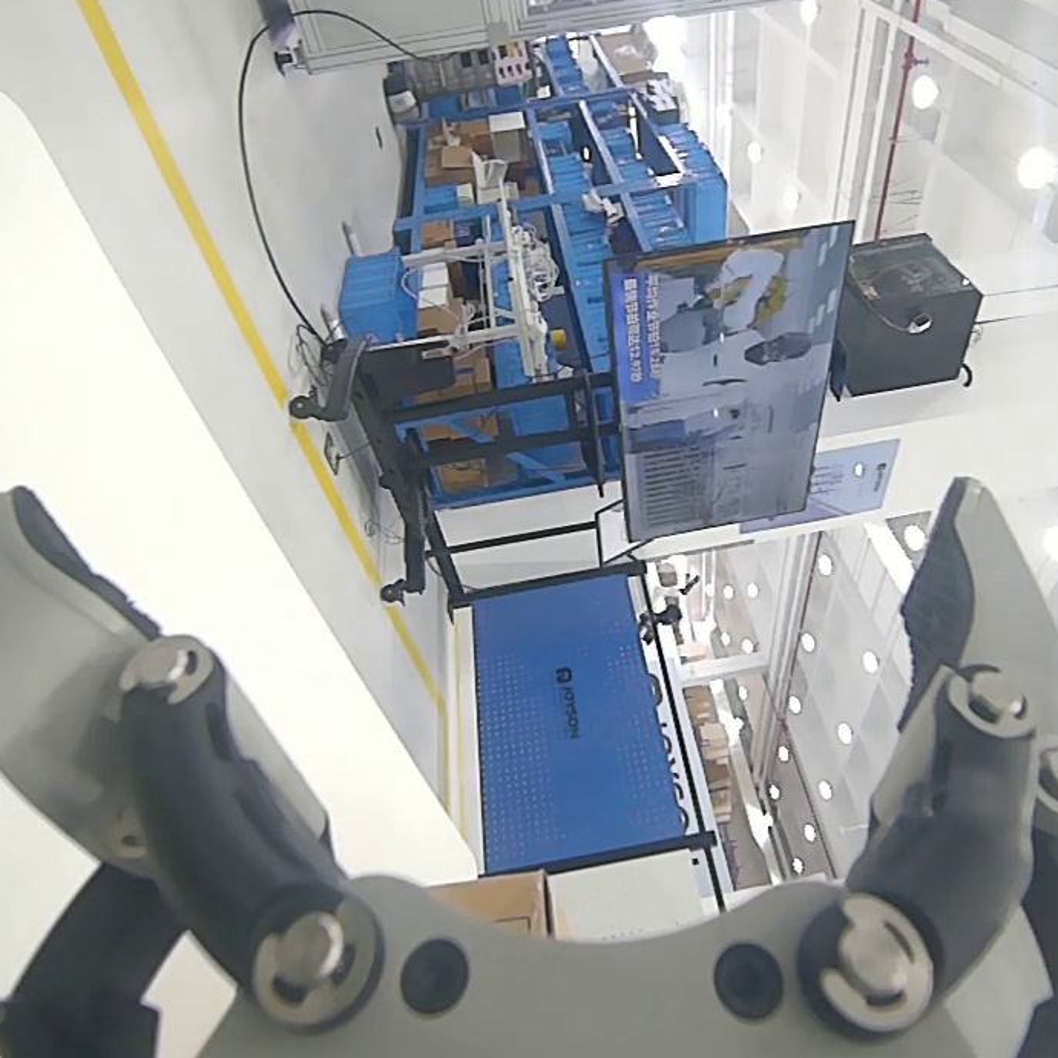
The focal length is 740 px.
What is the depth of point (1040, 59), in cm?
435.8
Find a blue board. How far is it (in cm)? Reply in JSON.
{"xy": [568, 726], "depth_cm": 369.8}
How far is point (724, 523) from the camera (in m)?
3.383
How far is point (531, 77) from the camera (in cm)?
511.3
